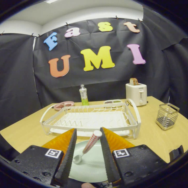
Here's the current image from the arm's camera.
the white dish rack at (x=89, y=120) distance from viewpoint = 45.0 centimeters
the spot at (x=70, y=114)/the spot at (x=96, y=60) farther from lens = the spot at (x=96, y=60)
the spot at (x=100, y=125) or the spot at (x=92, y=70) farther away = the spot at (x=92, y=70)
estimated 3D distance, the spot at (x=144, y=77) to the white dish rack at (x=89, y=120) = 85.1 centimeters
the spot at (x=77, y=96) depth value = 99.2 centimeters
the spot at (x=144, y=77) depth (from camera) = 85.7 centimeters
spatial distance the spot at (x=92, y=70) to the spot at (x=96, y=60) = 15.0 centimeters
